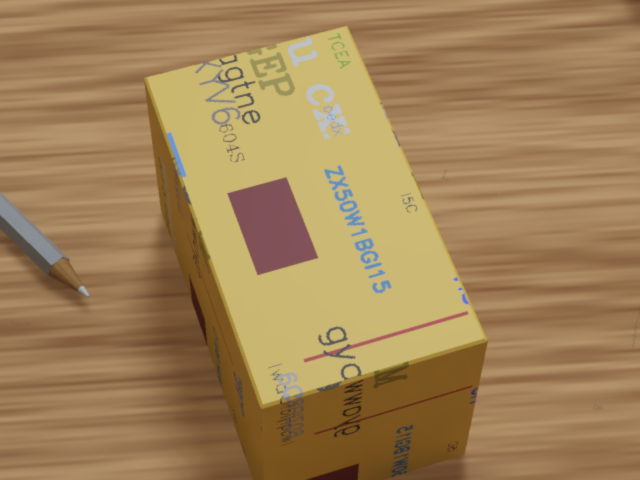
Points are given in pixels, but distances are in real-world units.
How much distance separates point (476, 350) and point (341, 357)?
38 mm

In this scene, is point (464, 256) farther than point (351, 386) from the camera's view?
Yes

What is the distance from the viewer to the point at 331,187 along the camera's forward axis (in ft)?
1.540

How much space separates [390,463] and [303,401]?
6.5 centimetres

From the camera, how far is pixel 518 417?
0.514 metres

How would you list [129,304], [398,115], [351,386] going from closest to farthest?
[351,386], [129,304], [398,115]

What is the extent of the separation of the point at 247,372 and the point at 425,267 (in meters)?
0.059

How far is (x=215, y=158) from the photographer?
0.474 meters

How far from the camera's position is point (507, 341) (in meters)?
0.528

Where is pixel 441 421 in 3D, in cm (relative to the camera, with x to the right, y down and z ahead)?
(3.6, 5.3, 47.9)

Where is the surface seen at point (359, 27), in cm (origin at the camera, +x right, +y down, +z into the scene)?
(1.4, -7.8, 59.7)

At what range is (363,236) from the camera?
461 mm

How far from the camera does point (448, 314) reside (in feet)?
1.469

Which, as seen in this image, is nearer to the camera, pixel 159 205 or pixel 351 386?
pixel 351 386

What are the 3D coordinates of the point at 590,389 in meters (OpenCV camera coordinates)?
(0.086, 0.047, 0.519)

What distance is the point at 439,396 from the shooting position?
18.25 inches

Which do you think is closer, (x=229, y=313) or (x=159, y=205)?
(x=229, y=313)

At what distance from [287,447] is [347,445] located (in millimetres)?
21

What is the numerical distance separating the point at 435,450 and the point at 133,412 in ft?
0.314

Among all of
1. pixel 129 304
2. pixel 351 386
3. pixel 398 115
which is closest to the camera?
pixel 351 386

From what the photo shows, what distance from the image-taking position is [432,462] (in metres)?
0.503

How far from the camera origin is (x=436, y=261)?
45.7 cm

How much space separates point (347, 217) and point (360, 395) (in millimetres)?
52
